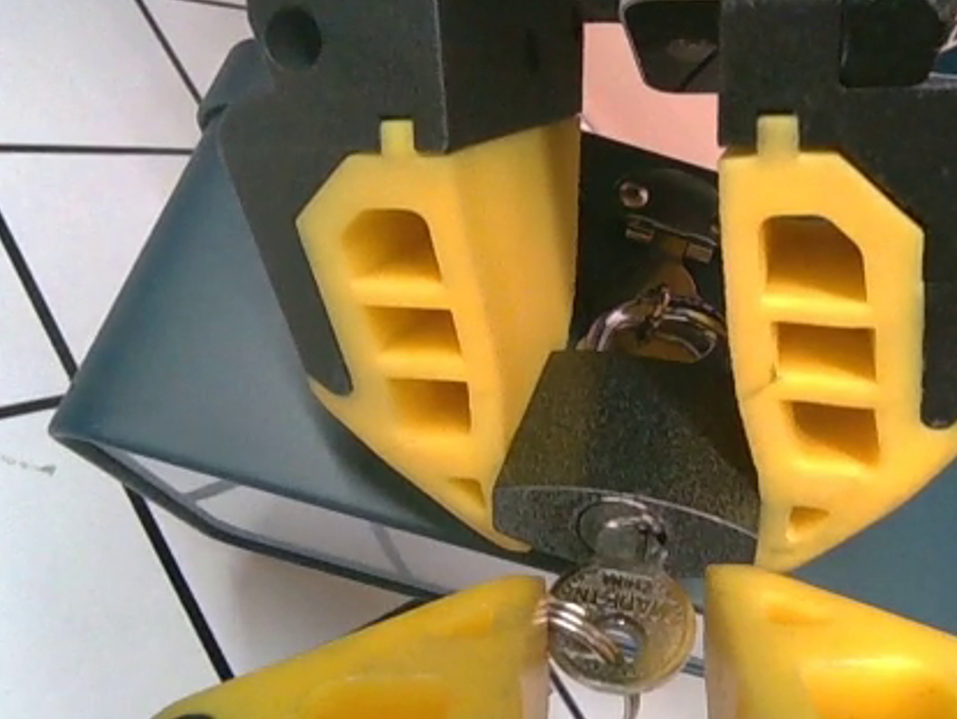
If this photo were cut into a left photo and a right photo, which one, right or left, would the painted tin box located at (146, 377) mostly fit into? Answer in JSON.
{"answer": "left"}
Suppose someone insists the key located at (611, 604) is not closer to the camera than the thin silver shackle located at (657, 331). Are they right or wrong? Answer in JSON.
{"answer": "wrong"}
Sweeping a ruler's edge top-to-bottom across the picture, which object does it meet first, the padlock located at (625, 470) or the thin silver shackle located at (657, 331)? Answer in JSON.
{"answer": "the thin silver shackle"}
